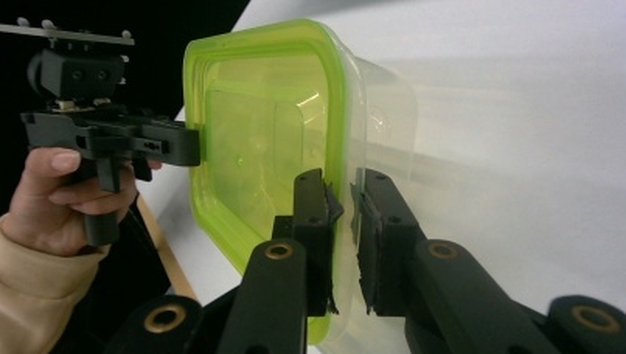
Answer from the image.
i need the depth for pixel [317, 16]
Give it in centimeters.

31.5 centimeters

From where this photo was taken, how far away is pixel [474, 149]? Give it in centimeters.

15.3 centimeters

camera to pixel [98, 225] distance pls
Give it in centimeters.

27.3 centimeters

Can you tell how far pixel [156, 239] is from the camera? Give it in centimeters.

34.8 centimeters

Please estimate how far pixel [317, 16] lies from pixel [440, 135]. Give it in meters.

0.205 meters

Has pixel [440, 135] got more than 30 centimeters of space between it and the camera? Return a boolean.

false

